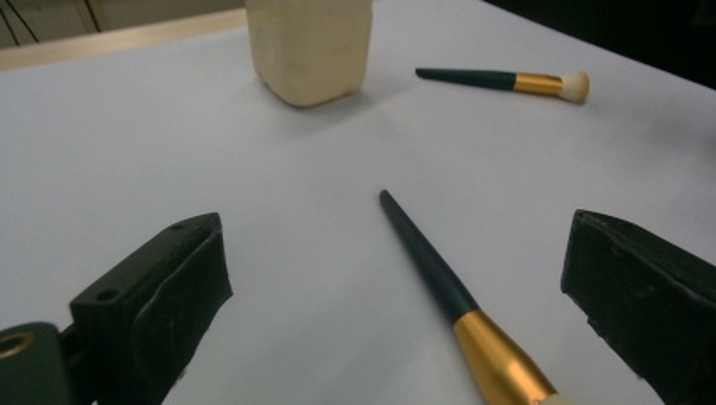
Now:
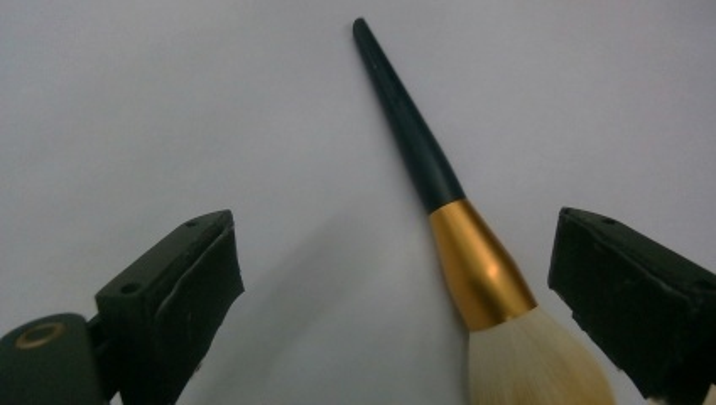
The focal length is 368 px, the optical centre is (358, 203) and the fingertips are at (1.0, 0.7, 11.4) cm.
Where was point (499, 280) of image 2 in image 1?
[519, 374]
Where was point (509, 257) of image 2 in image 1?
[524, 355]
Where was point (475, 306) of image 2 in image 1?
[501, 397]
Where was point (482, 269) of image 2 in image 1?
[502, 365]
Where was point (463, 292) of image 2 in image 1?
[490, 387]
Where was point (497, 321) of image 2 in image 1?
out of view
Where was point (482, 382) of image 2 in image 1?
out of view
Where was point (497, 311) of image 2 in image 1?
[521, 399]
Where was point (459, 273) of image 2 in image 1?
[484, 371]
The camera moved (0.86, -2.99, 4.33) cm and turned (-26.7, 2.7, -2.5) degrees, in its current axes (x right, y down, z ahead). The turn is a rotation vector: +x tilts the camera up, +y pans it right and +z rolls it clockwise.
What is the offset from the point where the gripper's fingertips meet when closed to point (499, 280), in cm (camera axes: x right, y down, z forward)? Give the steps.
Same point in image 1: (519, 374)
Lens distortion: small
Without the rotation = (519, 374) rotated by (26.7, -2.7, 2.5) degrees = (481, 196)
Disparity in y = 196 - 280 = -84 px
Pixels from centre = 196 - 203 = -7 px
Depth = (focal length * move down - pixels from centre * move ahead) / disparity = (368 * (-2.99) - (-7) * 4.33) / (-84) = (-1100.32 - (-30.31)) / (-84) = -1070.01 / (-84) = 12.7 cm
Right of the camera = (x - centre x) * depth / focal length = (499 - 358) * 12.7 / 368 = 4.9 cm
Down from the camera = (y - centre y) * depth / focal length = (280 - 203) * 12.7 / 368 = 2.7 cm
Offset = (right, down, depth) - fingertips = (4.9, 2.7, 12.7) - (1.0, 0.7, 11.4) = (3.9, 2.0, 1.3) cm
Between the fingers? no
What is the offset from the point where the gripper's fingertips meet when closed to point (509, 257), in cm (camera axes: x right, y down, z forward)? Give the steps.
Same point in image 1: (524, 355)
Lens distortion: small
Without the rotation = (524, 355) rotated by (26.7, -2.7, 2.5) degrees = (489, 181)
Disparity in y = 181 - 257 = -76 px
Pixels from centre = 181 - 203 = -22 px
Depth = (focal length * move down - pixels from centre * move ahead) / disparity = (368 * (-2.99) - (-22) * 4.33) / (-76) = (-1100.32 - (-95.26)) / (-76) = -1005.06 / (-76) = 13.2 cm
Right of the camera = (x - centre x) * depth / focal length = (509 - 358) * 13.2 / 368 = 5.4 cm
Down from the camera = (y - centre y) * depth / focal length = (257 - 203) * 13.2 / 368 = 1.9 cm
Offset = (right, down, depth) - fingertips = (5.4, 1.9, 13.2) - (1.0, 0.7, 11.4) = (4.4, 1.2, 1.8) cm
Between the fingers? maybe
